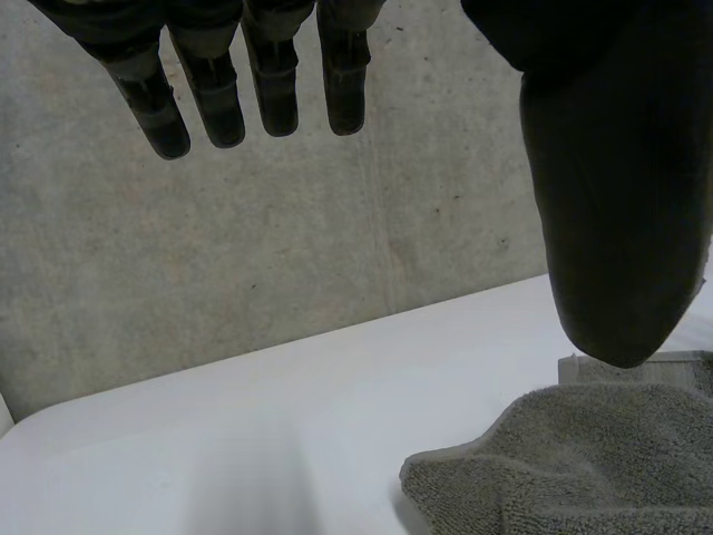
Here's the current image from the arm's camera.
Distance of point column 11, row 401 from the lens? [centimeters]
60.1 centimetres
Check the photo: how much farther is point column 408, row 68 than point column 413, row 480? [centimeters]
34.8 centimetres
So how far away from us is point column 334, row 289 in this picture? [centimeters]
68.8 centimetres
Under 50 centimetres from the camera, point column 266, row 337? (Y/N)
N
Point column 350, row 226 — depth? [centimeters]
67.4 centimetres
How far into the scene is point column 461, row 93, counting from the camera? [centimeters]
67.4 centimetres
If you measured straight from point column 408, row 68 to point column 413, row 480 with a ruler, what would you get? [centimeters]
56.5 centimetres
